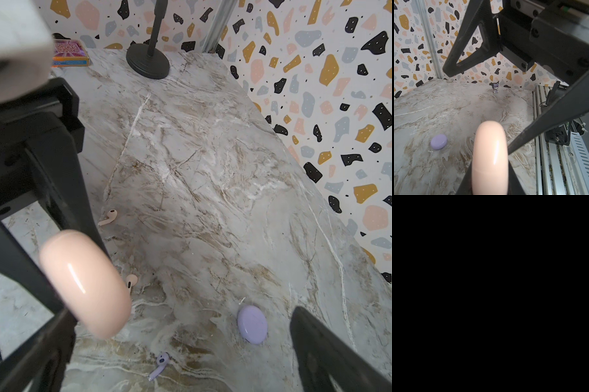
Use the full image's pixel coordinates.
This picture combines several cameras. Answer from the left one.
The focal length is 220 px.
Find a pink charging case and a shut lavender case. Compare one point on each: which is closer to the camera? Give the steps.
Pink charging case: at (85, 281), depth ≈ 8.7 cm
Shut lavender case: at (252, 324), depth ≈ 34.0 cm
Compare the depths: 8.7 < 34.0
Answer: pink charging case
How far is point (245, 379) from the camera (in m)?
0.32
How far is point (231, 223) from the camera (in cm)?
43.9
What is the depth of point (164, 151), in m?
0.46
